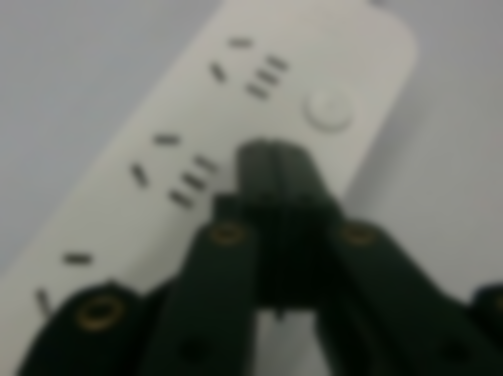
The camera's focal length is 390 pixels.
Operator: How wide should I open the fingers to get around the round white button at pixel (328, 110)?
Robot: 1.4 cm
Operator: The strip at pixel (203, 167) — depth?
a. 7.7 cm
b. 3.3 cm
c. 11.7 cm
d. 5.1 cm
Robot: c.
